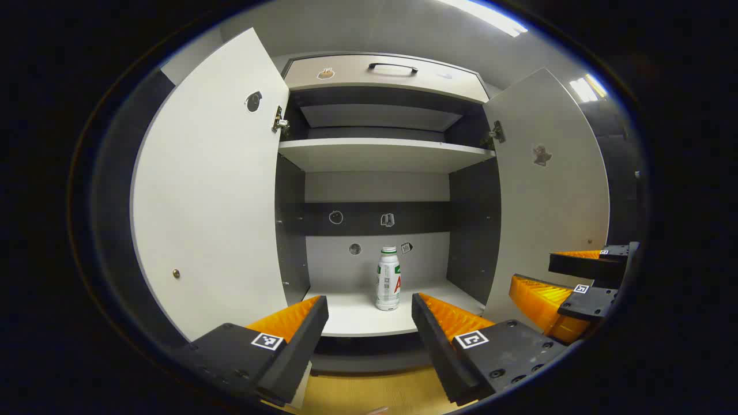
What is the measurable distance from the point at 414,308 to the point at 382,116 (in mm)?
550

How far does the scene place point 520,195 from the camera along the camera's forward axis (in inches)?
10.70

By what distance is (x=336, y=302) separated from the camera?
1.557 feet

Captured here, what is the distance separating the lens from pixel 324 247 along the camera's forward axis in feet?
1.887

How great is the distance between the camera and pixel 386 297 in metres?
0.422

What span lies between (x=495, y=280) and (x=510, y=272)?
2.27 inches

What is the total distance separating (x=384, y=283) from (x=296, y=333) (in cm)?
37.0

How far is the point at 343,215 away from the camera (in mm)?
579

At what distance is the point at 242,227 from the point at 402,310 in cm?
43.8

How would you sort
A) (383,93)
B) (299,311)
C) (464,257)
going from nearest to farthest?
(299,311)
(383,93)
(464,257)

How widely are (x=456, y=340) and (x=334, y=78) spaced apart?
1.593 ft

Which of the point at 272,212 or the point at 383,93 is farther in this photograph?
the point at 383,93

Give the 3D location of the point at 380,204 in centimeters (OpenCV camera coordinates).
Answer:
(4.1, -2.4, 58.6)

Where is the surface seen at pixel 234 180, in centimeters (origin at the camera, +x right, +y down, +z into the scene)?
(-16.4, -4.3, 18.1)

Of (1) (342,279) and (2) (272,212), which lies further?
(1) (342,279)

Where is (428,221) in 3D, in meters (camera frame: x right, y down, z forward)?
(0.202, 0.039, 0.594)

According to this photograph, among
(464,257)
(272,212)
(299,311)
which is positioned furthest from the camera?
(464,257)

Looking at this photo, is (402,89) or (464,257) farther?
(464,257)

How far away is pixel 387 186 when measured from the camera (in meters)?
0.588

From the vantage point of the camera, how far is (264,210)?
0.873 feet

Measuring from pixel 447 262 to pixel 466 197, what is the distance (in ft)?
0.906

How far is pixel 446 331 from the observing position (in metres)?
0.079

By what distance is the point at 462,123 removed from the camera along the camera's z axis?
1.497 ft
